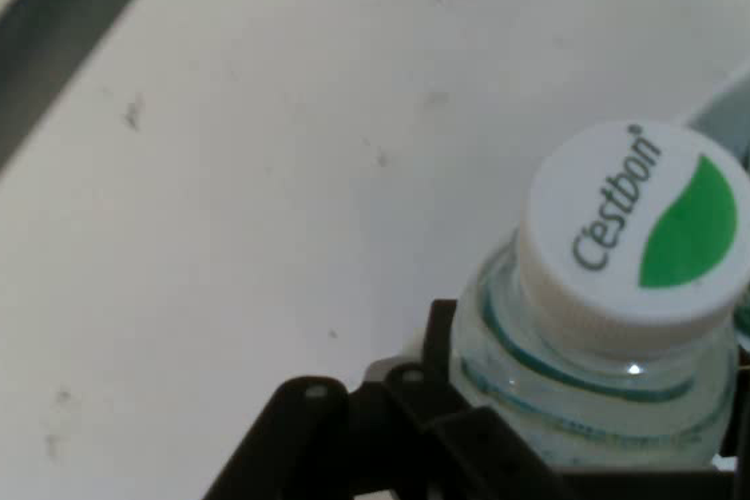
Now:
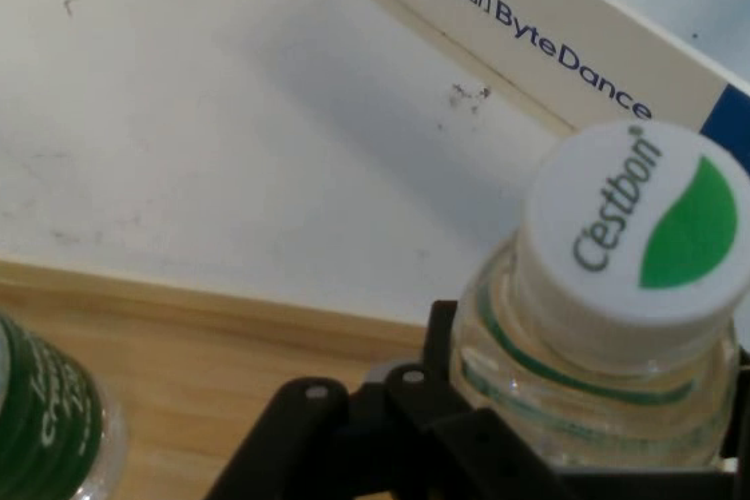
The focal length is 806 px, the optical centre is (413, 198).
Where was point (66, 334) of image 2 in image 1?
out of view
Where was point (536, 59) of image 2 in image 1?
out of view
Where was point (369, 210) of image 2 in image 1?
out of view
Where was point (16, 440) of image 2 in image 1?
out of view
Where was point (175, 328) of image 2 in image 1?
out of view
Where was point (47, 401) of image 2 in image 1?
out of view
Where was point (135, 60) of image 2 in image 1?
out of view
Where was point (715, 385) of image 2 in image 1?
moved
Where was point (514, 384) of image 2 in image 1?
moved
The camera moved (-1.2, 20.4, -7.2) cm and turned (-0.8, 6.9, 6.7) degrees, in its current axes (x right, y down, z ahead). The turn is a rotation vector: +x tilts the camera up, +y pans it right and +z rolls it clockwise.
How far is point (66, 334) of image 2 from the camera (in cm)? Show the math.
Same point in image 1: out of view, so can't triangulate
Depth ≈ 31.4 cm
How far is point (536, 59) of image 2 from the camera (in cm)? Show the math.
Same point in image 1: out of view, so can't triangulate
Depth ≈ 32.9 cm
